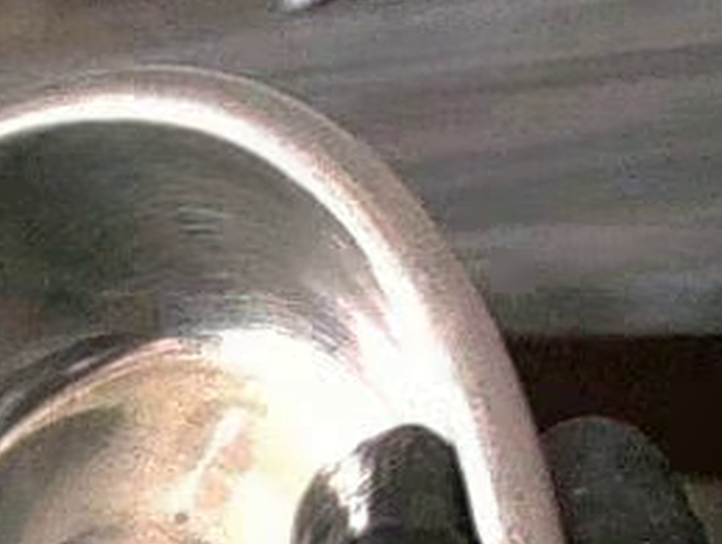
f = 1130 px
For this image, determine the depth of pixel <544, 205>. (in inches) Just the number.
13.2
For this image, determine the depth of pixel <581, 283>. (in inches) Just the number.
11.5
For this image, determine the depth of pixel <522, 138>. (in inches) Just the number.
15.2
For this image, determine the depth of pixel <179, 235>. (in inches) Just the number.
5.5
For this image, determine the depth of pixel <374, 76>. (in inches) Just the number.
18.7
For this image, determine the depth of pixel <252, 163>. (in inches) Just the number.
4.5
